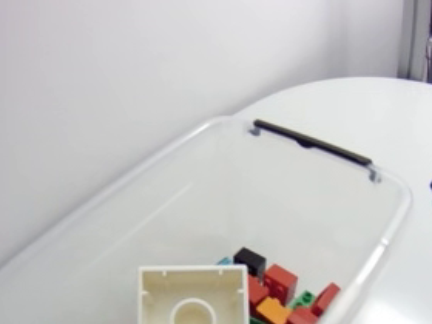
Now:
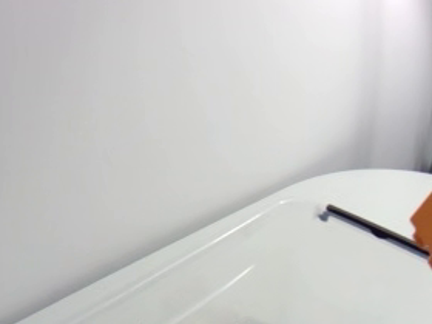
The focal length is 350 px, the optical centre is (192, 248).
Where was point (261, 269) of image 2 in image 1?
[199, 187]
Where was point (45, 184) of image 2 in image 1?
[7, 137]
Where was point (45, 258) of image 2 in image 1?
[19, 203]
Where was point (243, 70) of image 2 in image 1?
out of view
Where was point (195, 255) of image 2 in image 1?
[122, 183]
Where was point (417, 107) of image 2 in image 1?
[395, 14]
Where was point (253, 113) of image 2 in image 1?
[207, 34]
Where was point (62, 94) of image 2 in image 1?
[7, 53]
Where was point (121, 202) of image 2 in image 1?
[82, 139]
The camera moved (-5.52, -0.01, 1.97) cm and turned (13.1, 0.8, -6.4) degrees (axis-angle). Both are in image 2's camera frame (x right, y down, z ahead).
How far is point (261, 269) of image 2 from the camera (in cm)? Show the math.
In image 1: (199, 187)
Lens distortion: small
Without the rotation = (199, 187) rotated by (-13.1, -0.8, 6.4) degrees = (196, 268)
Shift in x = 196 - 261 = -65 px
Pixels from centre = 196 - 192 = 4 px
Depth = (focal length × move right - pixels from centre × move ahead) / shift = (350 × (-5.52) - 4 × 1.97) / (-65) = (-1932 - 7.88) / (-65) = -1939.88 / (-65) = 29.8 cm
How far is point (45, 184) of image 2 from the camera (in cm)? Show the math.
In image 1: (7, 137)
Lens distortion: too large to triangulate
Estimated depth ≈ 40.1 cm
